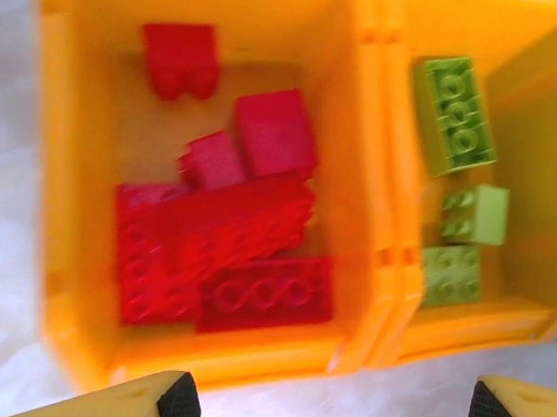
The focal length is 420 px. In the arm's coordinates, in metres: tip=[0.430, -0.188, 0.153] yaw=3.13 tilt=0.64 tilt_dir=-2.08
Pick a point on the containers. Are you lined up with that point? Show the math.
Containers: at (378, 173)
Going straight down, the gripper lands at: (258, 338)
Gap right in the picture ≈ 0.037 m
Gap up in the picture ≈ 0.067 m
Picture right, in the arm's axes = (cos(yaw), sin(yaw)) = (cos(3.13), sin(3.13)) = (-1.000, 0.012)
Picture up, in the arm's axes = (-sin(yaw), cos(yaw)) = (-0.012, -1.000)
Move = gap right · picture right + gap up · picture up = 0.037 · (-1.000, 0.012) + 0.067 · (-0.012, -1.000) = (-0.038, -0.067) m
New position = tip + move = (0.430, -0.188) + (-0.038, -0.067) = (0.392, -0.255) m
Distance to move = √((-0.038)² + (-0.067)²) = 0.077 m
Lined up (within 0.02 m)? 0.077 ≥ 0.02, so no
